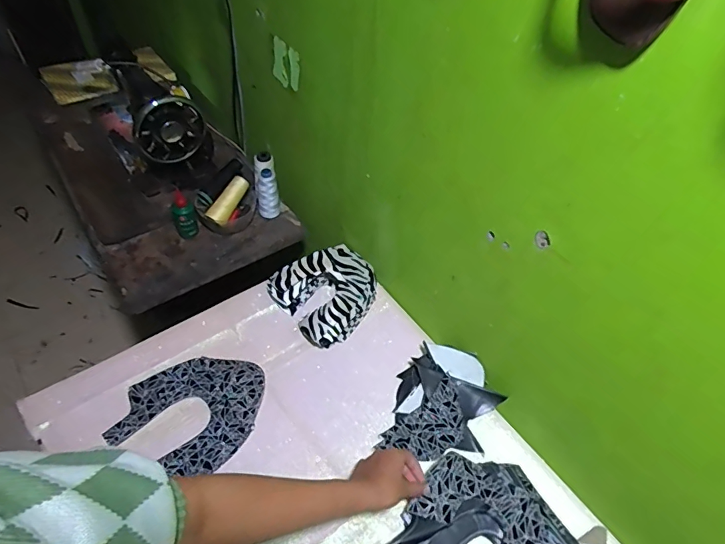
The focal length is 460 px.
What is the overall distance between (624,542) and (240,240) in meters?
0.825

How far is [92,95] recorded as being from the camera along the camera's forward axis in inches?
50.49

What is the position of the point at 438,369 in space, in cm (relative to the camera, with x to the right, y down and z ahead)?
(12.4, 16.0, 76.1)

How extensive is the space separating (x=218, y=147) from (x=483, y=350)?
30.68 inches

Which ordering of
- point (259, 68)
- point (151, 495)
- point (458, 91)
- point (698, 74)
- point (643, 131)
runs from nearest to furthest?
point (151, 495), point (698, 74), point (643, 131), point (458, 91), point (259, 68)

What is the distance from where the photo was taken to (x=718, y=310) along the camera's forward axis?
16.37 inches

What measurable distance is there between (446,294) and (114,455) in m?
0.538

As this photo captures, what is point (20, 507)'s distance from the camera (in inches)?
9.32

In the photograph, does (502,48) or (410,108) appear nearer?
(502,48)

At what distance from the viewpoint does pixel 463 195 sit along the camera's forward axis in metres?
0.625

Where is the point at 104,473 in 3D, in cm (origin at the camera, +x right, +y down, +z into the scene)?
(-17.0, 13.3, 29.8)

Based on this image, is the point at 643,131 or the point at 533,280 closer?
the point at 643,131

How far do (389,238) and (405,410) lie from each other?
299 mm

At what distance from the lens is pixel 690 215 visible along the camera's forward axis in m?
0.406

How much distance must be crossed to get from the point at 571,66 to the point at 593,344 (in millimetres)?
311

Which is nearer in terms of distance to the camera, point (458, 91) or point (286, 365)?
point (458, 91)

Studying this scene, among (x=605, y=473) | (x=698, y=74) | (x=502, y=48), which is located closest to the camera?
(x=698, y=74)

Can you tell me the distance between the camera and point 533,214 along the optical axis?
53.7 centimetres

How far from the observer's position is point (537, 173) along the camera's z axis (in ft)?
1.678

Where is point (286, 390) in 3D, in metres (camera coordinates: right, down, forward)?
(-0.128, 0.197, 0.764)

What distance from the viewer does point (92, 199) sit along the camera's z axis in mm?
1017

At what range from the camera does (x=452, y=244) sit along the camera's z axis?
2.245 ft

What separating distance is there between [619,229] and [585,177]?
6.1cm
